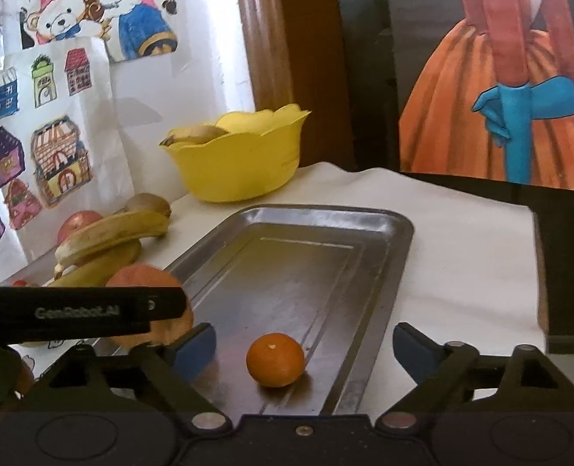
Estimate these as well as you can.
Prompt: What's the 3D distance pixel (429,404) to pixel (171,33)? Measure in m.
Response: 0.572 m.

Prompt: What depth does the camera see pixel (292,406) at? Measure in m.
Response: 0.169 m.

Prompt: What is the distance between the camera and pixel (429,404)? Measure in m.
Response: 0.059 m.

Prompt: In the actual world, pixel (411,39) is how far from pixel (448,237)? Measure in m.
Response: 0.480 m.

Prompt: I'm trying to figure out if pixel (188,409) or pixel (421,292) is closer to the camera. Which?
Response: Pixel (188,409).

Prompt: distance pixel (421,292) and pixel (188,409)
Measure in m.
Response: 0.218 m.

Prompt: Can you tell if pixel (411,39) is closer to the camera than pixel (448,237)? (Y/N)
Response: N.

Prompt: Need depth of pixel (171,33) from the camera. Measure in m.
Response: 0.438 m.

